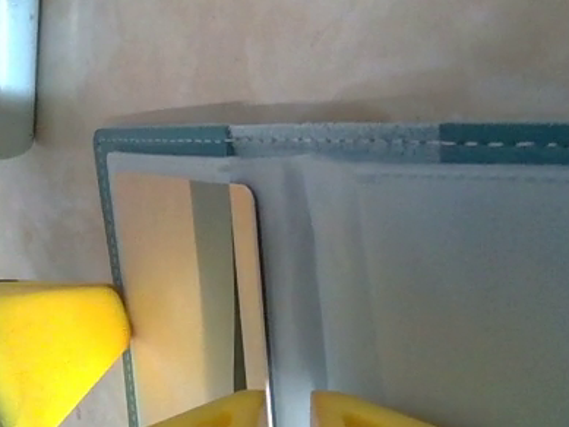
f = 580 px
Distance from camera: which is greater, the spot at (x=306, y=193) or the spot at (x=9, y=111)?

The spot at (x=9, y=111), by depth.

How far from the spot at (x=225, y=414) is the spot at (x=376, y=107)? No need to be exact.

They're about 2 inches apart.

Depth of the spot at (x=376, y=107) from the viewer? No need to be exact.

3 inches.

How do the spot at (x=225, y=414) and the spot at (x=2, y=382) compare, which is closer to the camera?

That's the spot at (x=225, y=414).

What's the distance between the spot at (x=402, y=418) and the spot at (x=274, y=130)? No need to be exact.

Straight line: 2 inches.

